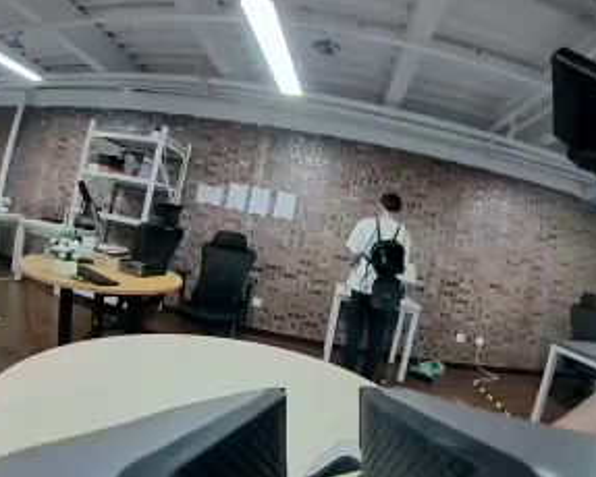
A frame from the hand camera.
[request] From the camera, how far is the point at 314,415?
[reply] 56.9 centimeters.
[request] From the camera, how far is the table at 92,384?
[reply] 52.1 centimeters.
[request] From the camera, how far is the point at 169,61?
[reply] 265.2 centimeters.
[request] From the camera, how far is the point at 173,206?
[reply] 193.9 centimeters.
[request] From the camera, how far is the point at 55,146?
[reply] 294.6 centimeters.
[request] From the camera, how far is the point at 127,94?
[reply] 278.5 centimeters.
